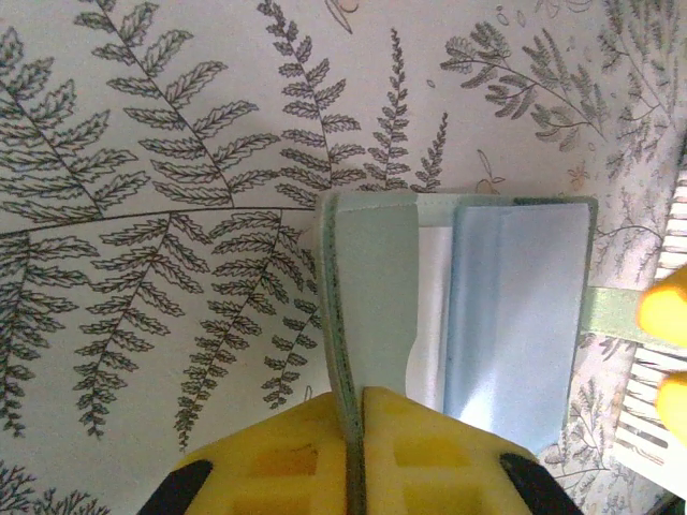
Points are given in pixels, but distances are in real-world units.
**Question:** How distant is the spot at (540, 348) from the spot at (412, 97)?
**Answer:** 0.102 metres.

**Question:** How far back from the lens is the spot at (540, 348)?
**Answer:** 0.154 metres.

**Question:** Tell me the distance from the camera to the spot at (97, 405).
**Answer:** 0.080 metres.

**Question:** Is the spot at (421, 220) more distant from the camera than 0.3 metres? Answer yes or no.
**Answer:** No.

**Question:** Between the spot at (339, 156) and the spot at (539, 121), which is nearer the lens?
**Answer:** The spot at (339, 156).

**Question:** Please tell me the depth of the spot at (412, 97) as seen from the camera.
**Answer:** 0.115 metres.

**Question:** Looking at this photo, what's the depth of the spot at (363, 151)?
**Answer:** 0.108 metres.

